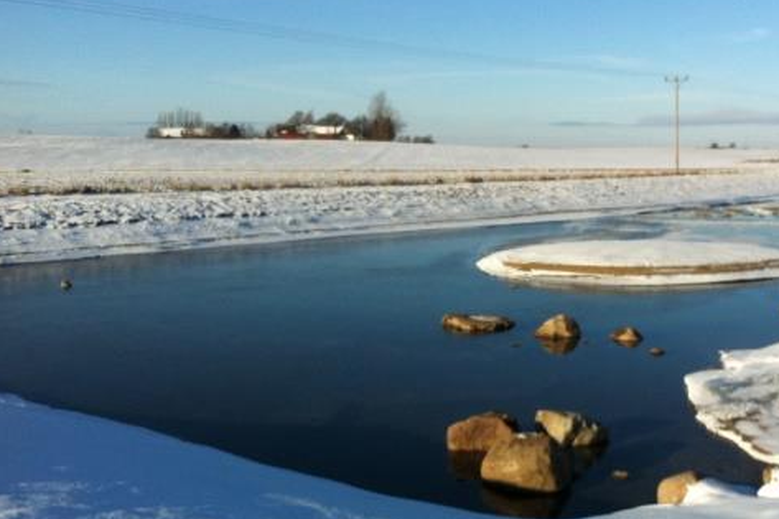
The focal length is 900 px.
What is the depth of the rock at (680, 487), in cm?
581.6
